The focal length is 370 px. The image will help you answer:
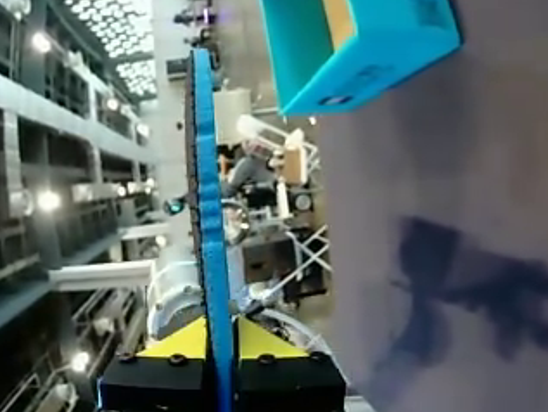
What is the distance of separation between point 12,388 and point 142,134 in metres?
6.095

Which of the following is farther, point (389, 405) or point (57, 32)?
point (57, 32)

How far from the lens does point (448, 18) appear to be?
33.8 cm

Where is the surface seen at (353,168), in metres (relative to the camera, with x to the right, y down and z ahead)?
(0.164, -0.074, 0.730)

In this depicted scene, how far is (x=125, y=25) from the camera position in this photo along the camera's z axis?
6.952 meters

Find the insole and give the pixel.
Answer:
(204,193)

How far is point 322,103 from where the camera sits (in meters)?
0.585

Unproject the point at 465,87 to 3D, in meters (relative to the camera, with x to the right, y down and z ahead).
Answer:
(0.227, -0.131, 0.364)

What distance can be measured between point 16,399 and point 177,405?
740.0 cm

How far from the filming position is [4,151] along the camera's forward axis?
16.970 ft

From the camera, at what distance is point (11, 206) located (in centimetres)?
543.3

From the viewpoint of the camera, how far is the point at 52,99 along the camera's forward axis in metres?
6.584

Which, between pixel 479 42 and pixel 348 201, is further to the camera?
pixel 348 201

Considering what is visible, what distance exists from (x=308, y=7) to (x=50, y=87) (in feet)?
25.931

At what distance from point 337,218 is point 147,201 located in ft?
25.177

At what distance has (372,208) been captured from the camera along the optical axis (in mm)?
667

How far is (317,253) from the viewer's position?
295.2cm

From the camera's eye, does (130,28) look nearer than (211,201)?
No
